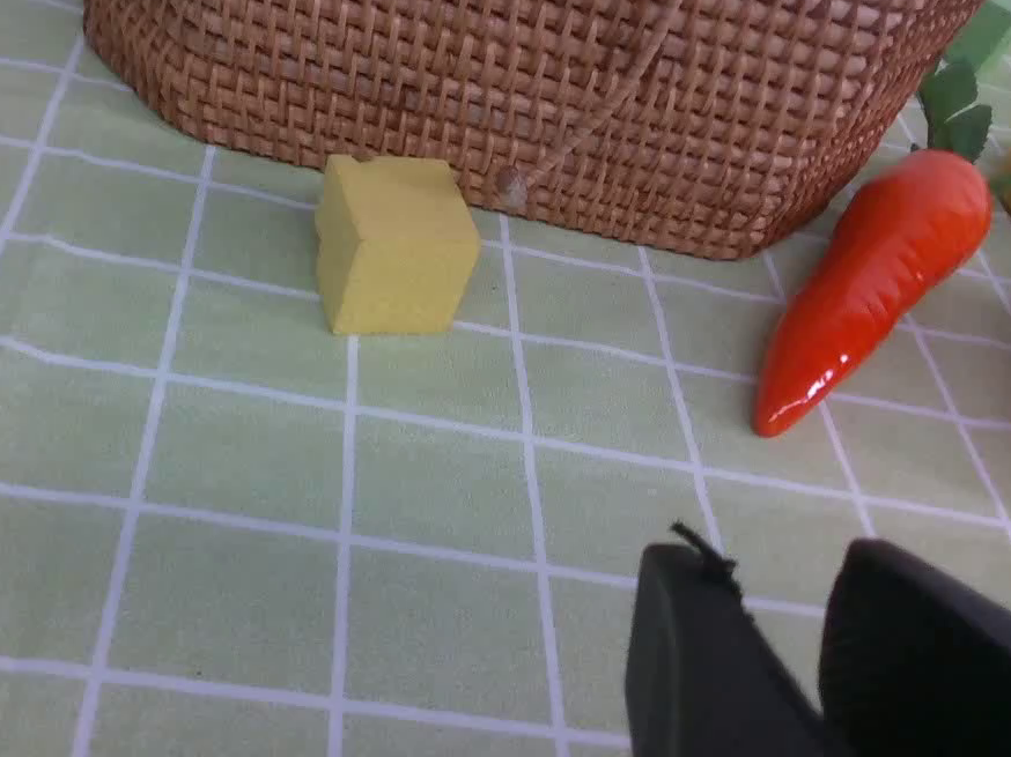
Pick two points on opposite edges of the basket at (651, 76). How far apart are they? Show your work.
Actual size: about 23.6 cm
Edges: (135, 91), (913, 91)
Size in pixels = 913 - 135 = 778 px
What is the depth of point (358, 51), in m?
0.291
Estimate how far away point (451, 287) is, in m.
0.276
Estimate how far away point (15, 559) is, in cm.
21.3
